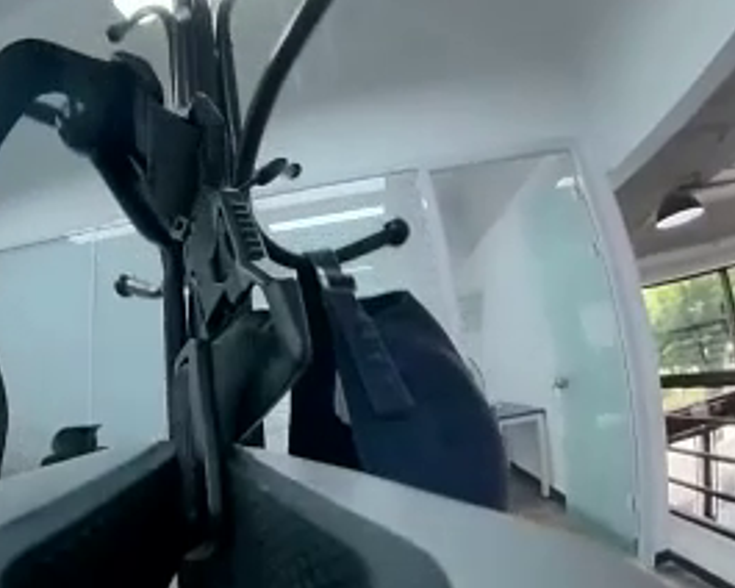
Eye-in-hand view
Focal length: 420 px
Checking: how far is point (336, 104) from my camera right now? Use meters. 2.24
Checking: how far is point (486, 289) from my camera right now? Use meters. 2.55
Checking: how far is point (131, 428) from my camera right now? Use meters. 1.92
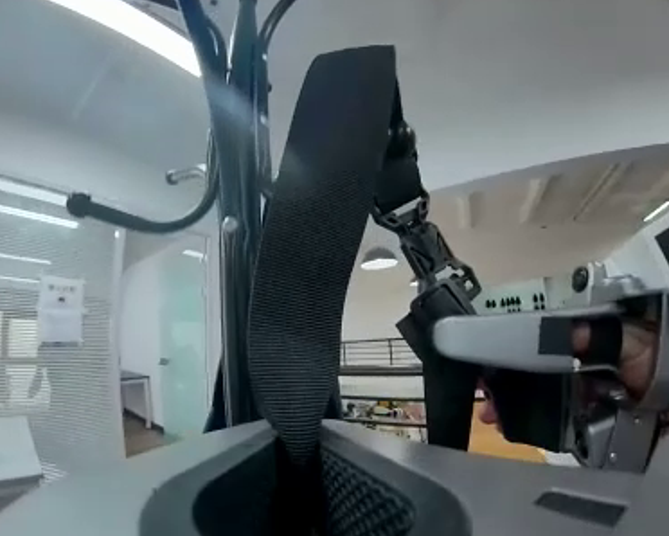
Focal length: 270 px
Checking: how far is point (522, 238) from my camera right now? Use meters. 4.19
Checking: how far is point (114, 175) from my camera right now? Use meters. 1.58
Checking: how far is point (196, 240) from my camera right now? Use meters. 2.27
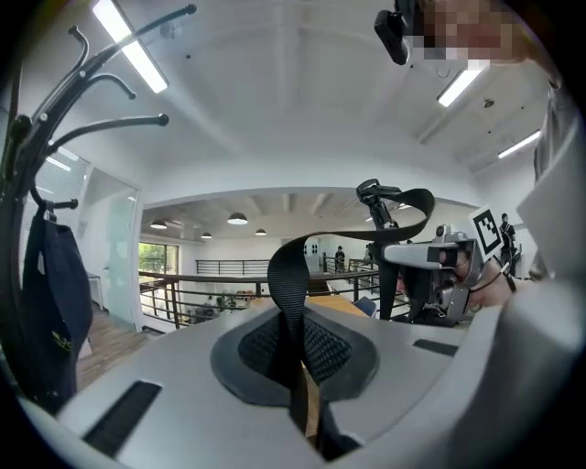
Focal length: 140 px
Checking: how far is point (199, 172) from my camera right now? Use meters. 1.64
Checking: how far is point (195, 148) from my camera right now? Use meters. 1.67
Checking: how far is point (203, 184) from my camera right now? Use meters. 1.62
